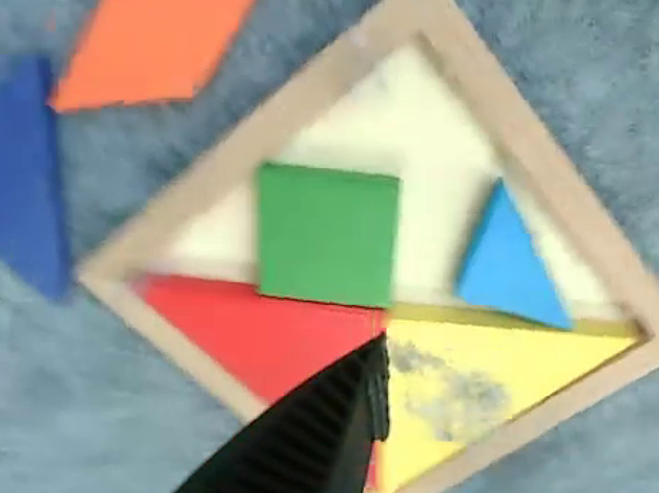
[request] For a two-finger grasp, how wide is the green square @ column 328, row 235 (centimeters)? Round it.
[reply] 4 cm
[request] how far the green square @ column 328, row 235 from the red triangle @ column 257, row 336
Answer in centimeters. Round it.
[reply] 4 cm
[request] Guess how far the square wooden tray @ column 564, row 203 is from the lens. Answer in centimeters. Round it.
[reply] 16 cm
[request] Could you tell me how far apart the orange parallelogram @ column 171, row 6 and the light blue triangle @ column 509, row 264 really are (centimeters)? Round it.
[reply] 10 cm
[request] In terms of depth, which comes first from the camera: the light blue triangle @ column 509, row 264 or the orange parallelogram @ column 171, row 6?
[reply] the orange parallelogram
